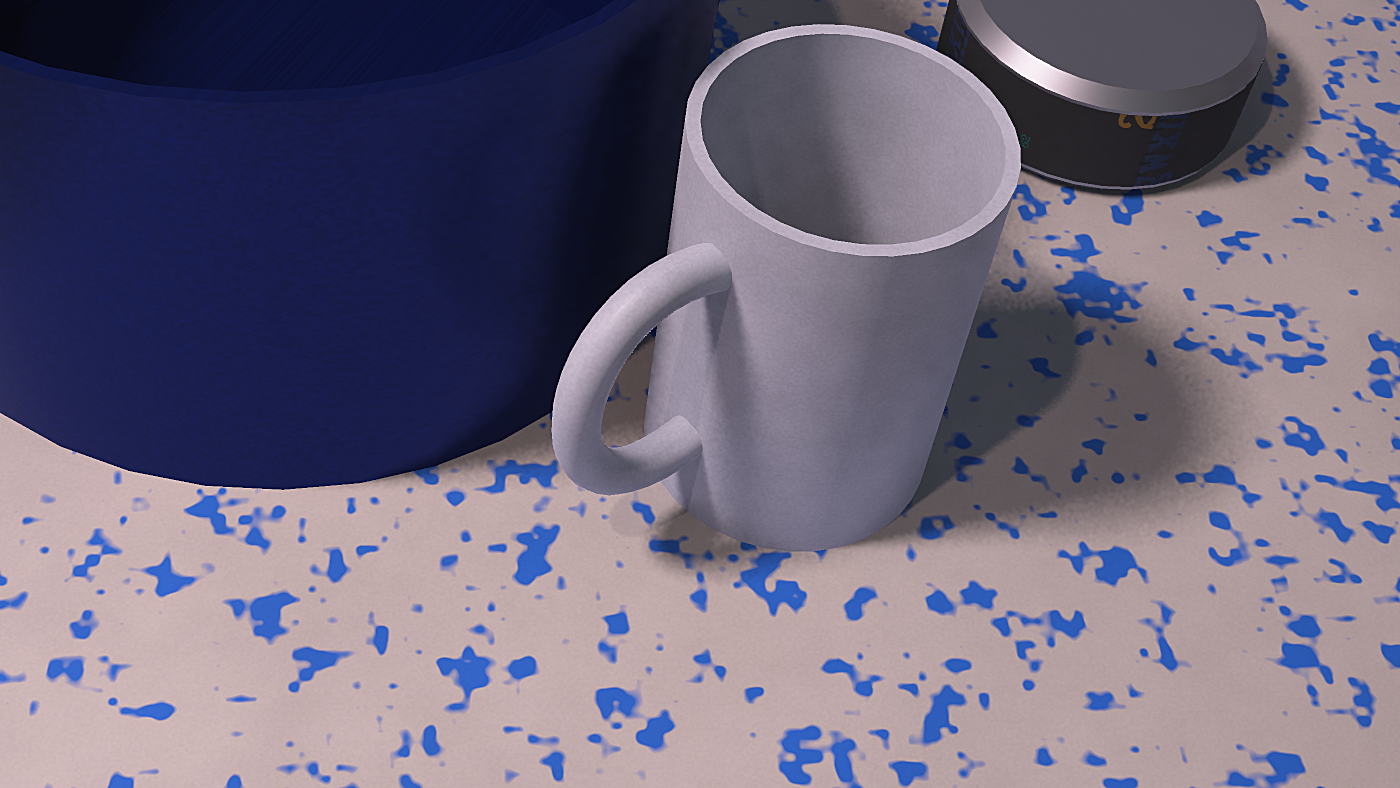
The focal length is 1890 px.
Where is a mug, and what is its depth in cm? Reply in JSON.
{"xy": [793, 317], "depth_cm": 36.3}
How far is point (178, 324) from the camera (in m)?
0.372
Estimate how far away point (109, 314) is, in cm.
37.3
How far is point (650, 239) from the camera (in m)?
0.431
